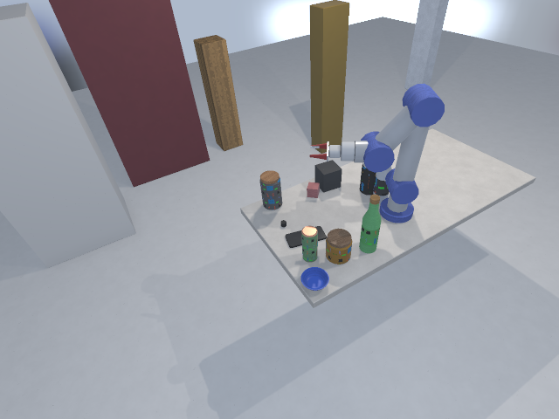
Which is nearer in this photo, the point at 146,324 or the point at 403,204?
the point at 403,204

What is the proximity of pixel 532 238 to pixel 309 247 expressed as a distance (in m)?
1.626

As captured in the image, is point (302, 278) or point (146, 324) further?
point (146, 324)

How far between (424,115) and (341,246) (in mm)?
470

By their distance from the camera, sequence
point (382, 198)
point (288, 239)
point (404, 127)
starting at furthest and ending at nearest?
point (382, 198)
point (288, 239)
point (404, 127)

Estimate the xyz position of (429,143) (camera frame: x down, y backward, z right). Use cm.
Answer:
(-33.1, -167.8, 75.3)

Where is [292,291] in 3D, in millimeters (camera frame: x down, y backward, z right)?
(442, -1807, 69)

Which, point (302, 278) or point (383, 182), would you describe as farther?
point (383, 182)

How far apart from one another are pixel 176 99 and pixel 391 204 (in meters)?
1.833

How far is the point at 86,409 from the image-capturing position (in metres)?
1.431

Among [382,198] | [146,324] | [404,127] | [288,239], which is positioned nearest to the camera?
[404,127]

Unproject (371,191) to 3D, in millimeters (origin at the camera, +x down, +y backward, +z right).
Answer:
(-75, -1390, 384)

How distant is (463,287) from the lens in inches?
68.76

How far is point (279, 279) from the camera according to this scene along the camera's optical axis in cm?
187.0

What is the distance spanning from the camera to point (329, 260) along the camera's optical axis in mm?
1148

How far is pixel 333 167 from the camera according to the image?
1.418 m

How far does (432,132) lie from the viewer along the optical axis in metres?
1.758

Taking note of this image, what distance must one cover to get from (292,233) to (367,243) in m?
0.281

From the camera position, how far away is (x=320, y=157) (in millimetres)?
1108

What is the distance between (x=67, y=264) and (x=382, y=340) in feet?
6.200

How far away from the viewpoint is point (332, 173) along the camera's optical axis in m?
1.395

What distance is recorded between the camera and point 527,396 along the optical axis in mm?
1348

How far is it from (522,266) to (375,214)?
4.261 ft
